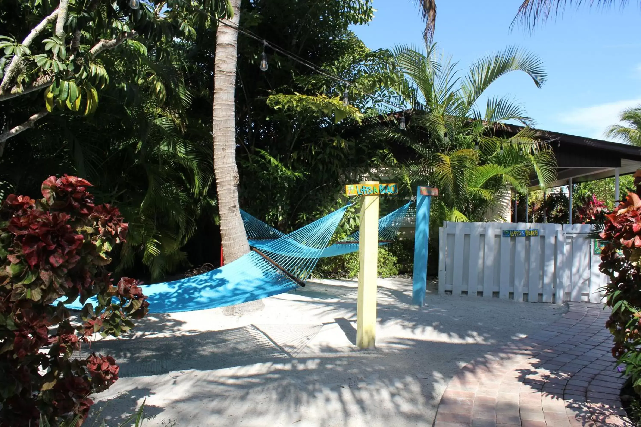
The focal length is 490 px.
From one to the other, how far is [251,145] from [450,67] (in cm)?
344

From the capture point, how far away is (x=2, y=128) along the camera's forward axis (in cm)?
494

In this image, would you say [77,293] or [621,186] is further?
[621,186]

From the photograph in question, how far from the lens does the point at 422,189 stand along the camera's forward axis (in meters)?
6.11

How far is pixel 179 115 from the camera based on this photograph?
6.84 metres

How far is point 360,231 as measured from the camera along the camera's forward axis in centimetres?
447

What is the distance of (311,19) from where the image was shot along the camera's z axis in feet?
25.4

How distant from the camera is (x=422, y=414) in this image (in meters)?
3.04

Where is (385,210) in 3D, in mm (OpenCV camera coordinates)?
(1124, -50, 8562)

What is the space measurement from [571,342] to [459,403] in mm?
1965

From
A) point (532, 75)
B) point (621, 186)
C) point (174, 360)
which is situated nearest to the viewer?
point (174, 360)

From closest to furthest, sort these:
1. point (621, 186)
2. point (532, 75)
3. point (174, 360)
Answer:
point (174, 360) → point (532, 75) → point (621, 186)

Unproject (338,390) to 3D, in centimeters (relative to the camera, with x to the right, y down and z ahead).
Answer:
(12, 121, 336)

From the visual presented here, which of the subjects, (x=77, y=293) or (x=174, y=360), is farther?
(x=174, y=360)

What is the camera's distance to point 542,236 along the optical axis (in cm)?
663

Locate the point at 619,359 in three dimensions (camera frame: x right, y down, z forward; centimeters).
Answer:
(168, 82, 277)

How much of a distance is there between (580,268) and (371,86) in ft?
12.8

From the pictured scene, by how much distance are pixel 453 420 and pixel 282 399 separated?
3.55ft

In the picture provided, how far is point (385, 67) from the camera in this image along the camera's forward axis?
776 centimetres

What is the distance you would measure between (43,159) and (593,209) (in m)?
5.37

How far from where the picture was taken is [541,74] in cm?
758

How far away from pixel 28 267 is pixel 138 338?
126 inches

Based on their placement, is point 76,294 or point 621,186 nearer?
point 76,294
